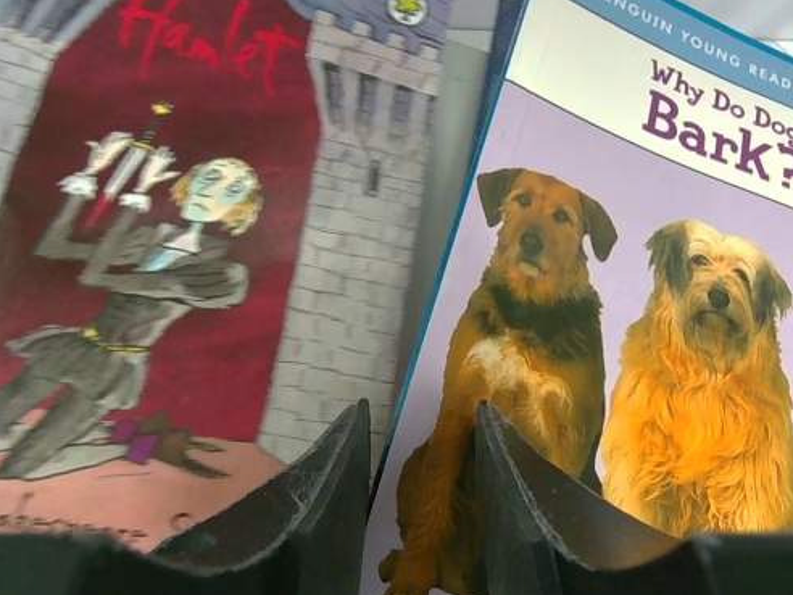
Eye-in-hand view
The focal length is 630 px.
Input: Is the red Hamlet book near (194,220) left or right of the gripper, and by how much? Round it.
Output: 6 centimeters to the left
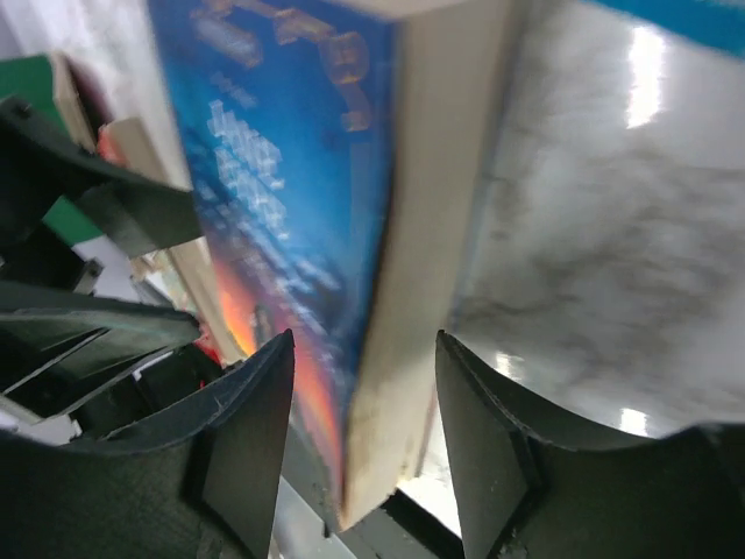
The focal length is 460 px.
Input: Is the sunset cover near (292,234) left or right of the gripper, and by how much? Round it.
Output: 2 centimeters to the left
